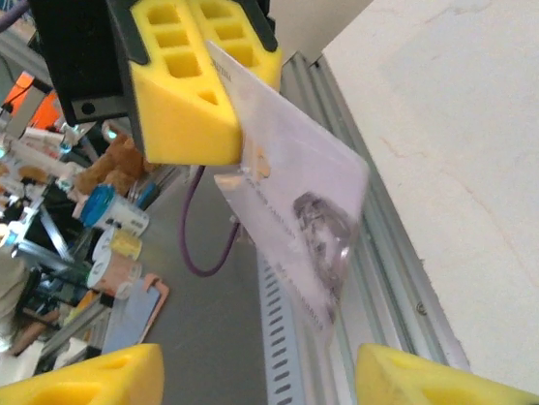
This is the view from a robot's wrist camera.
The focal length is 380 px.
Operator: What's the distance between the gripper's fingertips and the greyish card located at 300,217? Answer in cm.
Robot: I estimate 3.7 cm.
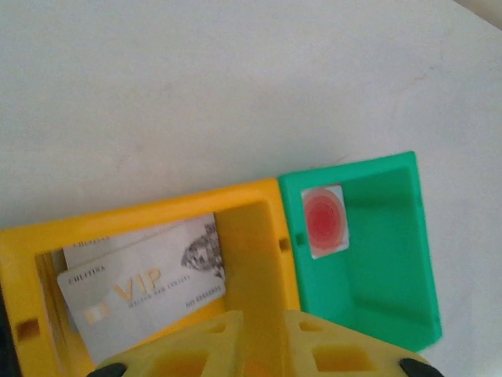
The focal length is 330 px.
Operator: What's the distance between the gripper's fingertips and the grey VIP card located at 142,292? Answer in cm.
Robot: I estimate 12.1 cm.
